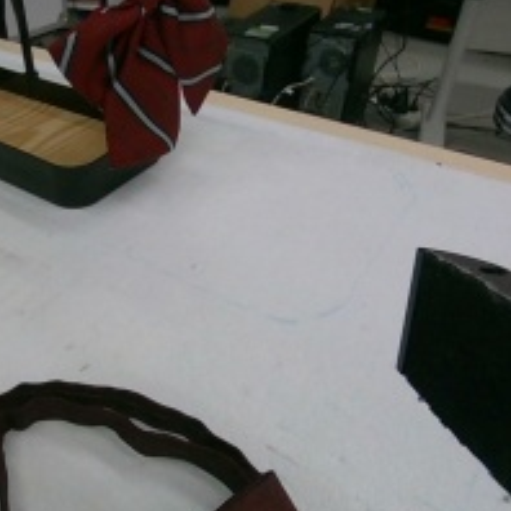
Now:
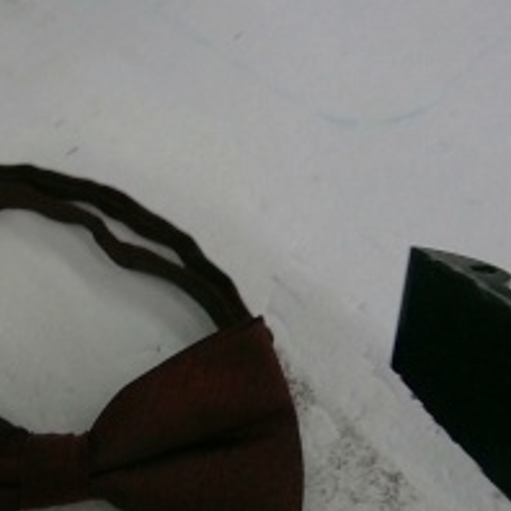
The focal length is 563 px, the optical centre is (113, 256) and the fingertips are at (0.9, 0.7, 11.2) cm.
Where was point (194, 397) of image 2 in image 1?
out of view
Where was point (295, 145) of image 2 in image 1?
[257, 341]
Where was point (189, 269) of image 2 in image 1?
[203, 446]
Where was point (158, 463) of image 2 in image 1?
out of view
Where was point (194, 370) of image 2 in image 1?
out of view
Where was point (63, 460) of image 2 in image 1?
out of view
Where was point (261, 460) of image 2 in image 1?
out of view
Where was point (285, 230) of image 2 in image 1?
[267, 408]
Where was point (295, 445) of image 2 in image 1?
out of view
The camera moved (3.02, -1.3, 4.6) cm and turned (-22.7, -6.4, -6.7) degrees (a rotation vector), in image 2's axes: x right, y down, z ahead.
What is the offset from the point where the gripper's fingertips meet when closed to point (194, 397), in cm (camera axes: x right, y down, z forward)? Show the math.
In image 1: out of view, so can't triangulate
Depth: about 13.3 cm
Right of the camera = (x - centre x) * depth / focal length = (194 - 113) * 13.3 / 563 = 1.9 cm
Down from the camera = (y - centre y) * depth / focal length = (397 - 256) * 13.3 / 563 = 3.3 cm
From the fingertips = (right, down, depth) - fingertips = (1.9, 3.3, 13.3) - (0.9, 0.7, 11.2) = (1.0, 2.6, 2.1) cm
Would closing now pinch that exact spot? no
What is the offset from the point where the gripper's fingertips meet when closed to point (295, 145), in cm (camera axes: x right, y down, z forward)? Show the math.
In image 1: (257, 341)
Lens distortion: small
Without the rotation = (257, 341) rotated by (22.7, 6.4, 6.7) degrees = (331, 135)
Disparity in x = 331 - 295 = 36 px
Pixels from centre = 331 - 113 = 218 px
Depth = (focal length * move right - pixels from centre * move ahead) / disparity = (563 * 3.02 - 218 * 4.6) / 36 = (1700.26 - 1002.8) / 36 = 697.46 / 36 = 19.4 cm
Right of the camera = (x - centre x) * depth / focal length = (295 - 113) * 19.4 / 563 = 6.3 cm
Down from the camera = (y - centre y) * depth / focal length = (145 - 256) * 19.4 / 563 = -3.8 cm
From the fingertips = (right, down, depth) - fingertips = (6.3, -3.8, 19.4) - (0.9, 0.7, 11.2) = (5.4, -4.5, 8.2) cm
Would closing now pinch that exact spot? no
